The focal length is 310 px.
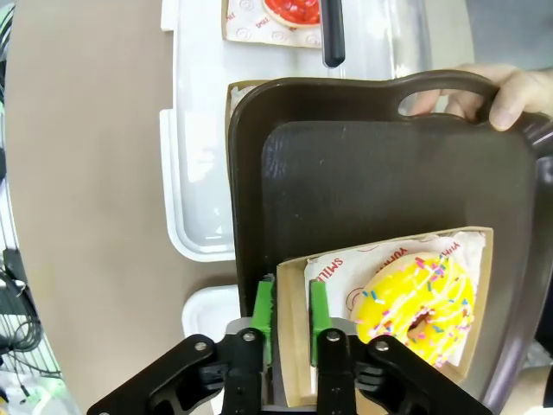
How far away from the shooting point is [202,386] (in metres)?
0.093

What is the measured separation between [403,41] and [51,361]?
3.011 feet

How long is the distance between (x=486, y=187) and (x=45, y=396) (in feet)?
2.922

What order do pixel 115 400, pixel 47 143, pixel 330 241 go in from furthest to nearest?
pixel 47 143 > pixel 330 241 > pixel 115 400

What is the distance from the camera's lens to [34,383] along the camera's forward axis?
0.500m

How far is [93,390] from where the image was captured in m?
0.395

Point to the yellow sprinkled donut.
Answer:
(419, 298)

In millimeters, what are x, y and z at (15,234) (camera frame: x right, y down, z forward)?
(-520, 40, 455)

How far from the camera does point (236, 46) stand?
13.05 inches

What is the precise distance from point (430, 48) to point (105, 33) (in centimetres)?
45.8

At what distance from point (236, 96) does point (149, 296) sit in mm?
278

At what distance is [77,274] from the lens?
0.360 meters

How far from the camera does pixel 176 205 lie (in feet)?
1.151

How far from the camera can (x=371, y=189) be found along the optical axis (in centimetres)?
17.7

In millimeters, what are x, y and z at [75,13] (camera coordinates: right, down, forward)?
(-270, -265, 287)

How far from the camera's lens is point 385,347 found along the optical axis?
0.095 meters

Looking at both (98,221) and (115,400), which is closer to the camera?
(115,400)

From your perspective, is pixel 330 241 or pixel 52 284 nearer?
pixel 330 241
